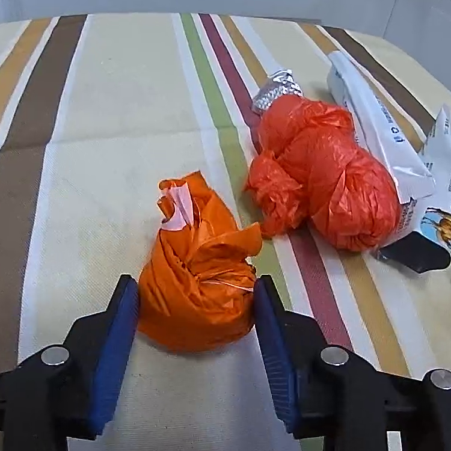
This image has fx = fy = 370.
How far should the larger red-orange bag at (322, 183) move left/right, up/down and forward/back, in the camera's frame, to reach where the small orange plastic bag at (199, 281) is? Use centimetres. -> 4.9 cm left, 3.2 cm down and 2.7 cm back
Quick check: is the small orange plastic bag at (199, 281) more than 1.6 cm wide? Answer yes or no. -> yes
